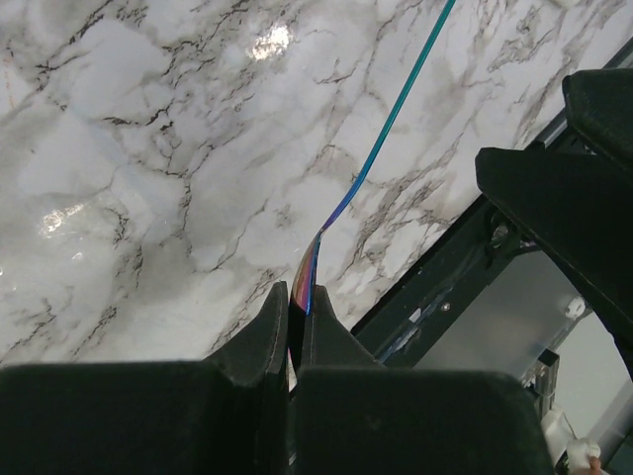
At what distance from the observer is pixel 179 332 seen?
234 millimetres

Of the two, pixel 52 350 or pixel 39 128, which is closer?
pixel 39 128

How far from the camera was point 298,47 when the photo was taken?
0.204 m

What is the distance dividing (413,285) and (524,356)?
1.543 ft

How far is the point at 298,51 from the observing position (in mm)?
205

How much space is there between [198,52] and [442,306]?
34.6cm

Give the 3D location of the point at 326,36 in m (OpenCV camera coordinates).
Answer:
(0.004, -0.113, 0.211)

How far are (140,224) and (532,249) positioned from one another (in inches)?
17.84

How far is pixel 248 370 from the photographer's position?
6.9cm

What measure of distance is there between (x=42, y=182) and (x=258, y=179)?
10.3 centimetres

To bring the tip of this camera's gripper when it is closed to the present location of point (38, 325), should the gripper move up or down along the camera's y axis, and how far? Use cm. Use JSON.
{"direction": "down", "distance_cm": 2.1}

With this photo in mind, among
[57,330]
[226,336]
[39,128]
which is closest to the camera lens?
[39,128]

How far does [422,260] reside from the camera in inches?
14.49

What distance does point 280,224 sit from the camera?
0.246 m

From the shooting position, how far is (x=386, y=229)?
313mm

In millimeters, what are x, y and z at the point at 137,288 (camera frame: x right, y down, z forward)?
(-97, 25, 206)

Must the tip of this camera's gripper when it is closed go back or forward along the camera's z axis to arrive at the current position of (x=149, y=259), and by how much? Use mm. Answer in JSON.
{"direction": "forward", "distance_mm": 55}

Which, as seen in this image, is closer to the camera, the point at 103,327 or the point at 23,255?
the point at 23,255

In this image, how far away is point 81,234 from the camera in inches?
7.02

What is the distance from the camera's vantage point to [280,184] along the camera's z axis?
23.4 cm

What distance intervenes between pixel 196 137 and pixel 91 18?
0.202 feet

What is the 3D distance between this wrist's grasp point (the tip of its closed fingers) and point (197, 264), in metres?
0.097

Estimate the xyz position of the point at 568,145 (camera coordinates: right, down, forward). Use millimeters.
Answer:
(284, -110, 437)

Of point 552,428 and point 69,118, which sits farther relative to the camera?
point 552,428

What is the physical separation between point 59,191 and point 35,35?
6.0cm

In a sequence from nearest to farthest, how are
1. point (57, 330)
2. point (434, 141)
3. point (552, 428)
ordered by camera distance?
point (57, 330)
point (434, 141)
point (552, 428)

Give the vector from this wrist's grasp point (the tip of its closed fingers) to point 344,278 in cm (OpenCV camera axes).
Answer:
(2.7, 1.0, 15.8)
